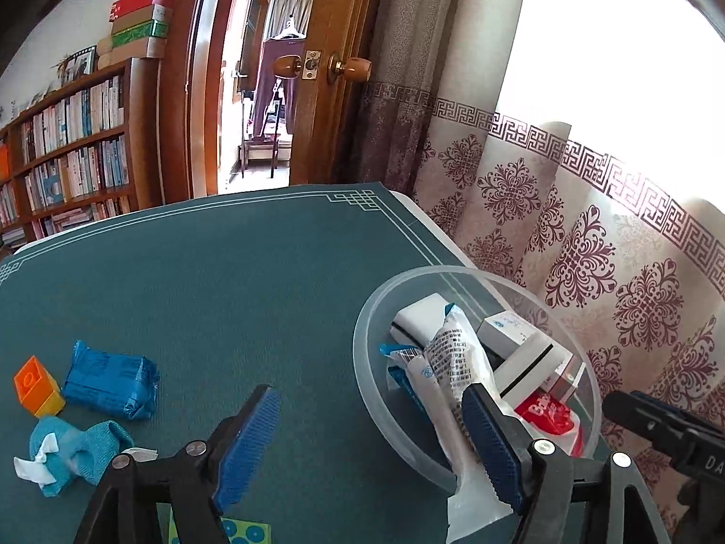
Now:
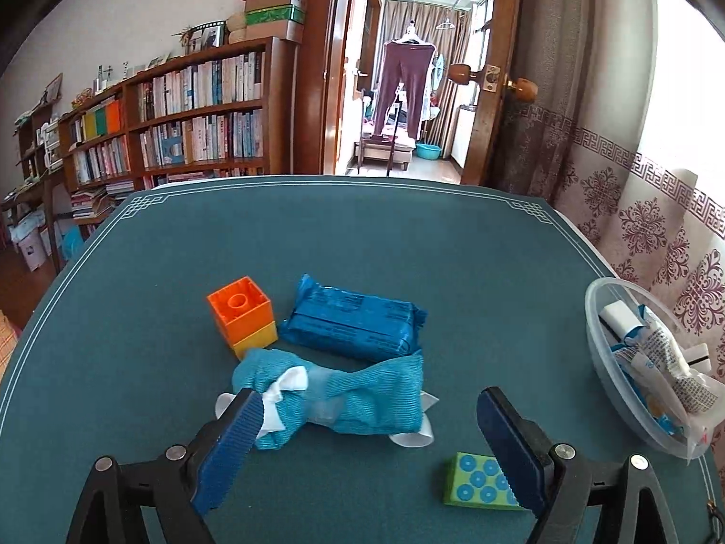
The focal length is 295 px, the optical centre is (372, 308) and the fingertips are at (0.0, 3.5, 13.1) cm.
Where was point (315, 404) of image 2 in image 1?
[67, 461]
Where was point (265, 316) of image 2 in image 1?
[47, 388]
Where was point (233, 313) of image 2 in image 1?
[25, 390]
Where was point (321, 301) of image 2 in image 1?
[82, 368]
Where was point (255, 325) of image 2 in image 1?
[43, 396]
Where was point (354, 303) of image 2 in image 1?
[102, 365]
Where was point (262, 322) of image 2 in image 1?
[47, 393]
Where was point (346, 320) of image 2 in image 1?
[94, 383]
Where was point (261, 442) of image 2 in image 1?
[44, 492]
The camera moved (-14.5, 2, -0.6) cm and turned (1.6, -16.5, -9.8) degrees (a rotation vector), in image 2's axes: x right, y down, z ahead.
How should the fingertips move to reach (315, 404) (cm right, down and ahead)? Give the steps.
Match in image 1: (67, 461)
Lens distortion: too large to triangulate
Depth ≈ 14.1 cm
Right of the camera ≈ -2.9 cm
Down from the camera ≈ 4.8 cm
Offset = (right, down, depth) − fingertips = (-2.9, 4.8, 14.1) − (0.0, 3.5, 13.1) = (-2.9, 1.3, 1.0) cm
Is that point where the fingertips would close? maybe
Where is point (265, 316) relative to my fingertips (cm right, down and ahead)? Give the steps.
Match in image 1: (47, 388)
Lens distortion: too large to triangulate
Depth ≈ 17.5 cm
Right of the camera ≈ -6.7 cm
Down from the camera ≈ 0.5 cm
Offset = (right, down, depth) − fingertips = (-6.7, 0.5, 17.5) − (0.0, 3.5, 13.1) = (-6.7, -3.0, 4.4) cm
Is that point where the fingertips would close? no
